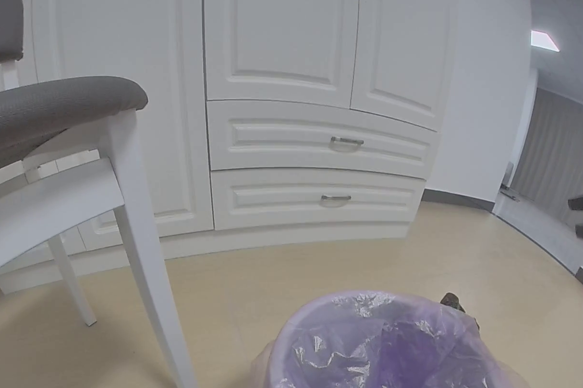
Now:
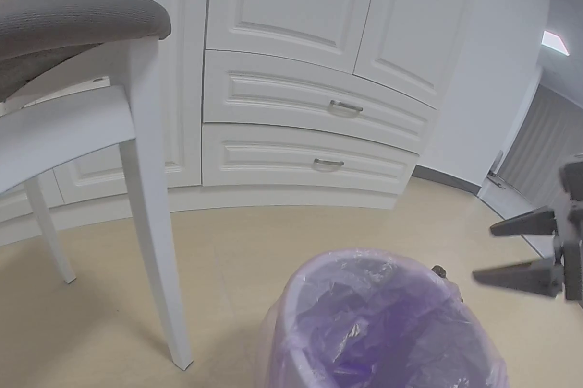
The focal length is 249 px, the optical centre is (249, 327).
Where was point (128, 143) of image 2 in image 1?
[119, 208]
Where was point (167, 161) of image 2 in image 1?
[178, 210]
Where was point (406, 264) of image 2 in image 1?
[410, 300]
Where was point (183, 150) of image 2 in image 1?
[194, 197]
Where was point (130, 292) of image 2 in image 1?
[146, 334]
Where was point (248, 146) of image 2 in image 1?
[255, 189]
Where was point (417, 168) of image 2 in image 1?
[426, 192]
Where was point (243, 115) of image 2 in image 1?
[247, 160]
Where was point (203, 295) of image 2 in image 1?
[216, 336]
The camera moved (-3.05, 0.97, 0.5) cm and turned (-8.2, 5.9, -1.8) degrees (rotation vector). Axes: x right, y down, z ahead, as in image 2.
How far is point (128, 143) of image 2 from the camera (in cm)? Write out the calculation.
Match in image 1: (119, 208)
Lens distortion: too large to triangulate
Estimated depth ≈ 14.1 cm
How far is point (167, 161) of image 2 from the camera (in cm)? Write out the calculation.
Match in image 1: (178, 210)
Lens distortion: too large to triangulate
Estimated depth ≈ 57.4 cm
